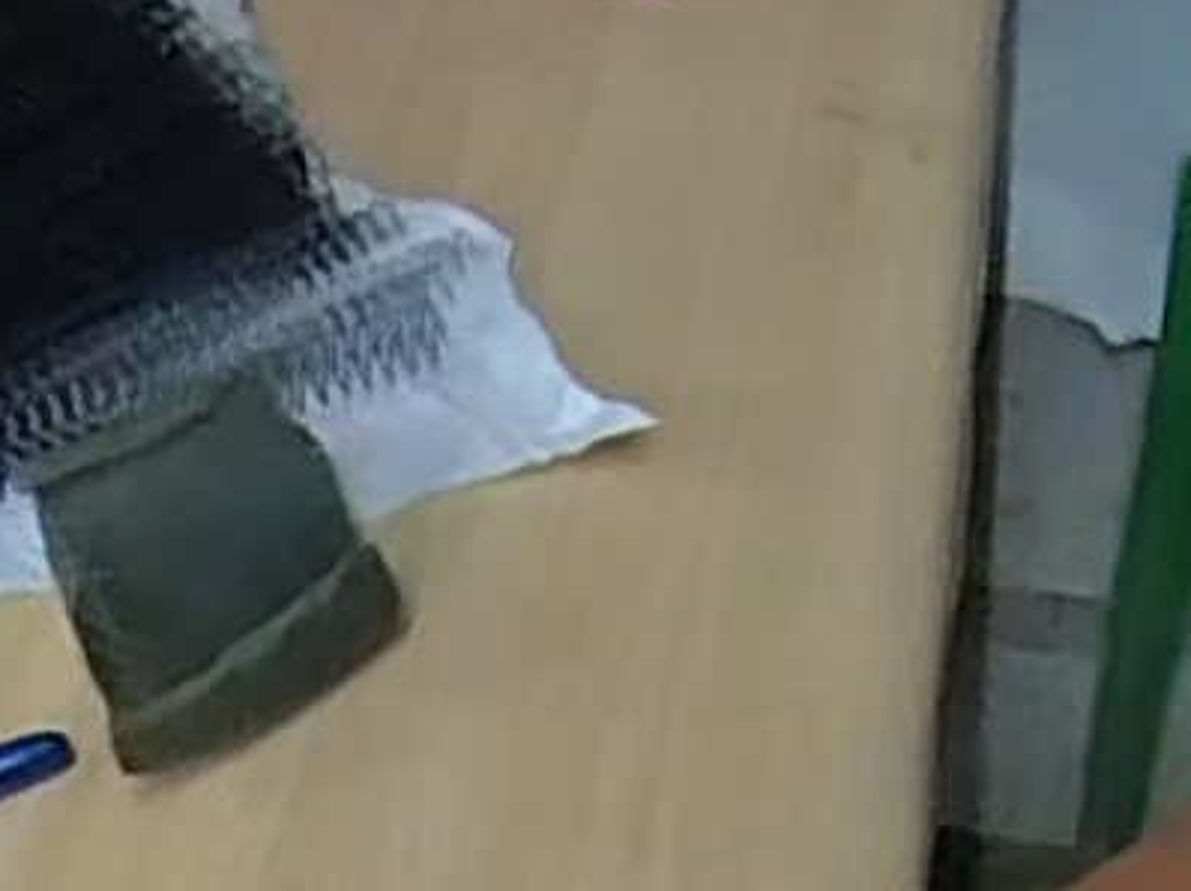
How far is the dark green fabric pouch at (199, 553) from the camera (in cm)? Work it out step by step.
Endpoints: (129, 420), (272, 733)
Physical size ≈ 8.3 cm
Apparent size = √((272 - 129)² + (733 - 420)²) = 344 px
Focal length ≈ 2200 px
Distance from the camera = focal length · physical size / apparent size = 2200 · 8.3 / 344 = 53.1 cm
